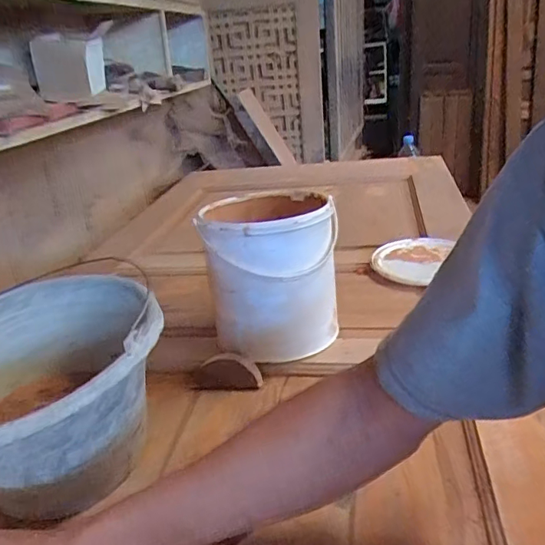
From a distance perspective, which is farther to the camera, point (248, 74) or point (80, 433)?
point (248, 74)

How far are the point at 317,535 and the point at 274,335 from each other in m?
0.262

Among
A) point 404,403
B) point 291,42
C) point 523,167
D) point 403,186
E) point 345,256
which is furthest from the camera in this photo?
point 291,42

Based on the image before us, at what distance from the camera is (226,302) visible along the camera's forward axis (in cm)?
65.1

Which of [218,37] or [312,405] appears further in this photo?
[218,37]

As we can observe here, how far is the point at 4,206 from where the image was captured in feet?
3.599

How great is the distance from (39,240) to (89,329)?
77.9cm

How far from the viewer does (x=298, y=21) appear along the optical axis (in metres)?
2.027

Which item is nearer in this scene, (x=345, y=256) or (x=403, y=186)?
(x=345, y=256)

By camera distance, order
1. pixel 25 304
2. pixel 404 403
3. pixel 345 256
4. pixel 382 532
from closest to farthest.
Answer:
1. pixel 404 403
2. pixel 382 532
3. pixel 25 304
4. pixel 345 256

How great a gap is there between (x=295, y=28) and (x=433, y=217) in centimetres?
110.2

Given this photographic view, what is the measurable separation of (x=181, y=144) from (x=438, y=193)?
1104 millimetres

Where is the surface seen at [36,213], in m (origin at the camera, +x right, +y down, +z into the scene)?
(-0.573, -0.144, 1.213)

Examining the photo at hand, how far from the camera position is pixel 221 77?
6.746 ft

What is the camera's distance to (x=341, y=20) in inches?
94.77

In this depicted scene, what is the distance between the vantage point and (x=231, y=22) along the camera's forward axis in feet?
6.938

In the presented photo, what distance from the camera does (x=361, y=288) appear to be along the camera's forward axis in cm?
84.1

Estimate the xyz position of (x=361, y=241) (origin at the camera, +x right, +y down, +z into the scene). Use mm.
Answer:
(236, -82, 1319)

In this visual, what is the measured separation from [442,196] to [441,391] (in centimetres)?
118.7

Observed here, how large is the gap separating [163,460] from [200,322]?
0.967ft

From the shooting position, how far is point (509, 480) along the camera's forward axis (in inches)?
17.74

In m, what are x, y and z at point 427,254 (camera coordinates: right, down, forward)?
(0.280, -0.033, 0.903)

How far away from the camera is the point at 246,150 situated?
77.68 inches
